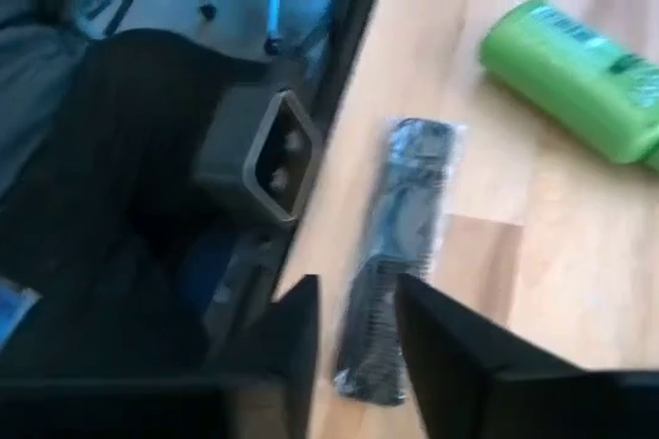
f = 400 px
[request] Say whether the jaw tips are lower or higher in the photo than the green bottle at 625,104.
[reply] Lower
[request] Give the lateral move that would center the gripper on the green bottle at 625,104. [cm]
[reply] Right 10.5 cm
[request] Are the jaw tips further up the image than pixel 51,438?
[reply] Yes
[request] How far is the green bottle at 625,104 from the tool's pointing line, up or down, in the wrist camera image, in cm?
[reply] Up 4.5 cm
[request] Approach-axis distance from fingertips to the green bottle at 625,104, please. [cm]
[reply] About 6.2 cm
